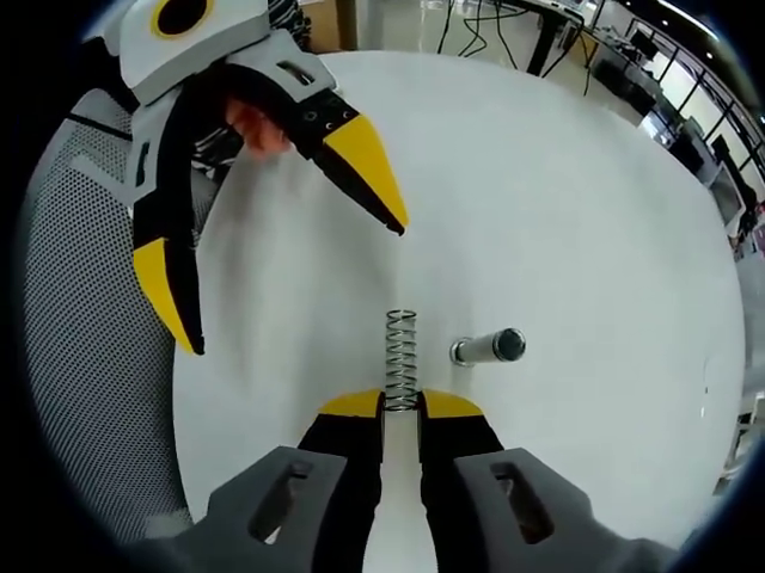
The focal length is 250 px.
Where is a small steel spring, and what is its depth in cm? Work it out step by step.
Position in the image: (403, 346)
Edges: (385, 361), (416, 361)
Apparent size = 416 - 385 = 31 px
Physical size ~ 1.6 cm
Distance from the camera = focal length * physical size / apparent size = 250 * 1.6 / 31 = 12.9 cm
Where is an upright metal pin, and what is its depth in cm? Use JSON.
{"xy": [489, 346], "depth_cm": 8.5}
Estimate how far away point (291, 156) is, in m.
0.180
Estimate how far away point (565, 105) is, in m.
0.234
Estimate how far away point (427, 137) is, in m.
0.187
